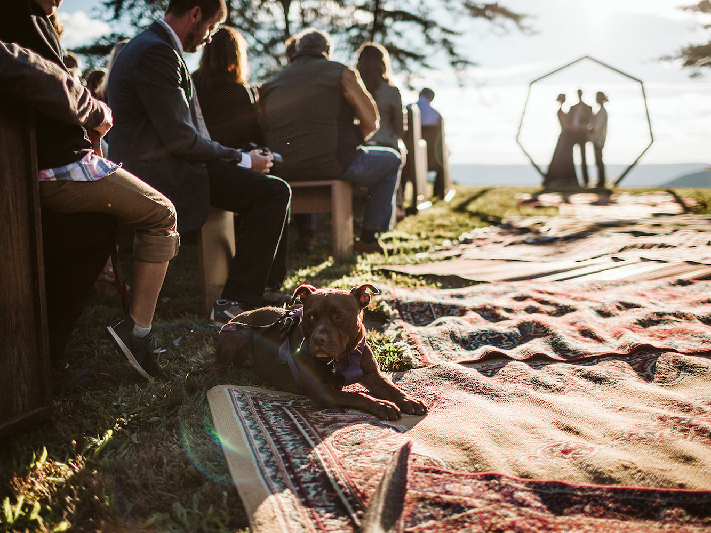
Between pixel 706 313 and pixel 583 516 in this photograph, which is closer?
pixel 583 516

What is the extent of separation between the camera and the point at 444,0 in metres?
14.9

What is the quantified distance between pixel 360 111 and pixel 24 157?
3768 millimetres

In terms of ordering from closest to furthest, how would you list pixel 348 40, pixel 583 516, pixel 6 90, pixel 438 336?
pixel 583 516, pixel 6 90, pixel 438 336, pixel 348 40

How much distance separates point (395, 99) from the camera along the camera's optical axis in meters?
7.77

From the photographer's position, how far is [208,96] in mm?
4446

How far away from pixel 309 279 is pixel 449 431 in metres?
3.01

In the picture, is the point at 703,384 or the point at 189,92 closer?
the point at 703,384

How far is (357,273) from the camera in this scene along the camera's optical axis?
17.2 feet

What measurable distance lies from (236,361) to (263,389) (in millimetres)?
319

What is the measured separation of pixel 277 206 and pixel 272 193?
0.33 feet

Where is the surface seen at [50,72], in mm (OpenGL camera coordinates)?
(-1152, 733, -2117)

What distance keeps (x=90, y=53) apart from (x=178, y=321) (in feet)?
30.7

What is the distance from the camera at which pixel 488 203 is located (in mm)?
10872

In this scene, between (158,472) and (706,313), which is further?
(706,313)

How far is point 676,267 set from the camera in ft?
15.7

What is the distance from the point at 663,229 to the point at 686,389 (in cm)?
474

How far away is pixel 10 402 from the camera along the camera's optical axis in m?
2.13

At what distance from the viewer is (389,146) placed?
7.91m

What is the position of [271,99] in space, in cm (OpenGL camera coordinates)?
(-82, 165, -548)

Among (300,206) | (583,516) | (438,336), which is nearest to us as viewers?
(583,516)

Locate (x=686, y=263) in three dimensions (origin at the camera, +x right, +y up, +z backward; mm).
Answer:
(2957, 26, -4875)

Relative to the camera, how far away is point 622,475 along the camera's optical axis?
1.81m
